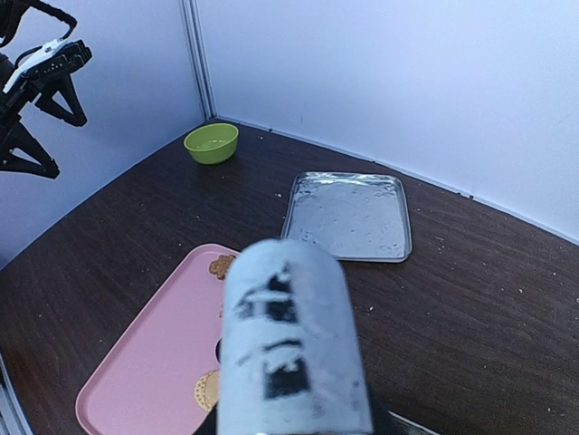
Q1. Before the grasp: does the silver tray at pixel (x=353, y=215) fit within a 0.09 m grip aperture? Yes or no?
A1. No.

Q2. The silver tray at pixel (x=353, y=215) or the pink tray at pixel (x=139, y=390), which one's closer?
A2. The pink tray.

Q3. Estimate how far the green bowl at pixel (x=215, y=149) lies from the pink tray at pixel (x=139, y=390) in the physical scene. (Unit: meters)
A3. Approx. 0.426 m.

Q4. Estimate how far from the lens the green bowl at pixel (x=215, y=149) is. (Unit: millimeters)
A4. Approx. 558 mm.

